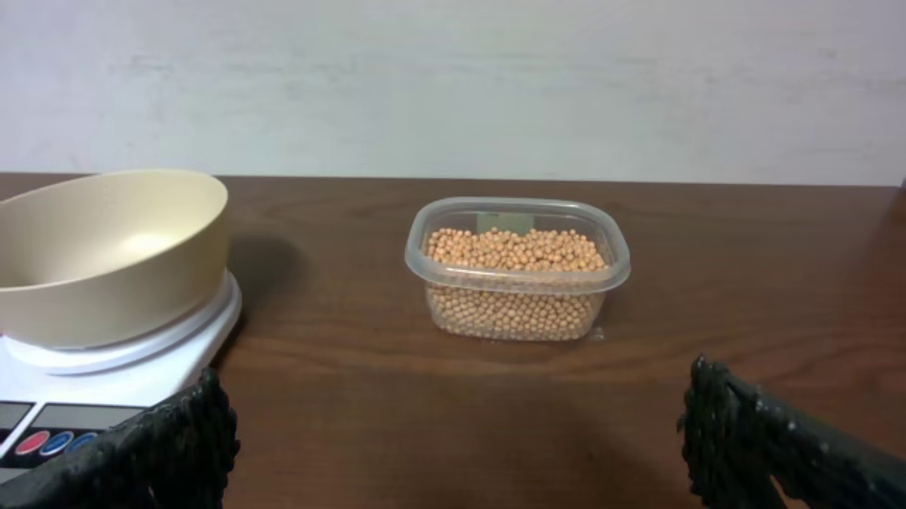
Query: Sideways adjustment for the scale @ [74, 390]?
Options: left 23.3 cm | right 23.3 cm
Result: left 23.3 cm
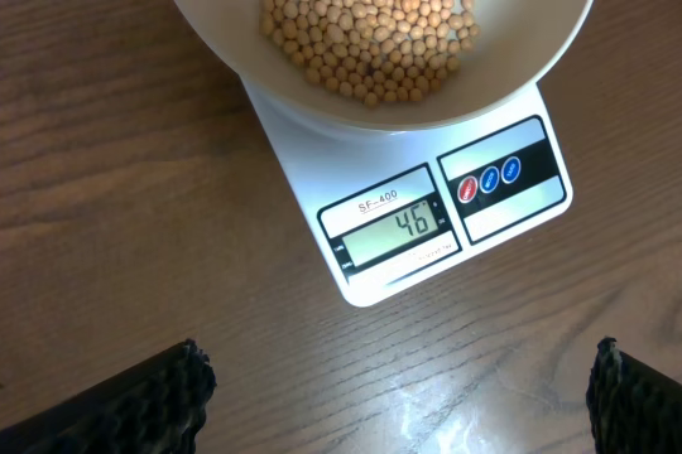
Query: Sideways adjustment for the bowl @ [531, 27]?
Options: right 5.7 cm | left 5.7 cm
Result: right 5.7 cm
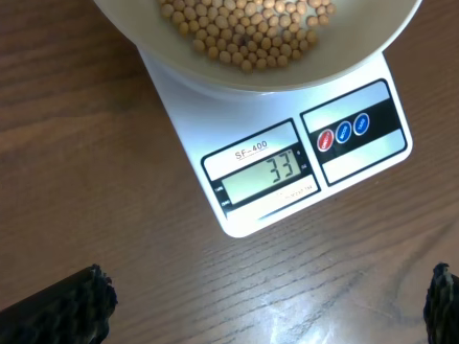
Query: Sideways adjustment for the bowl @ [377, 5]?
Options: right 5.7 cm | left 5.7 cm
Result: right 5.7 cm
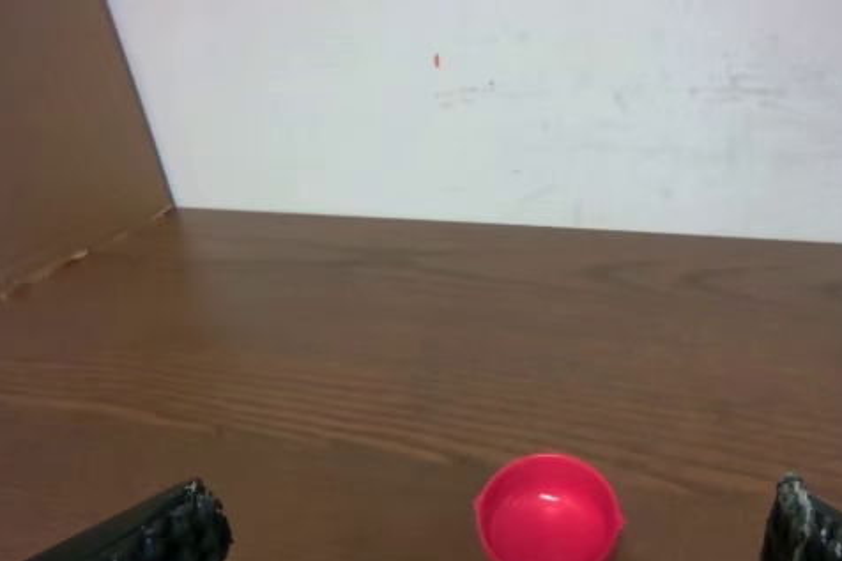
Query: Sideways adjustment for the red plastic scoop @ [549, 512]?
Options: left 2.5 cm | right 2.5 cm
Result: right 2.5 cm
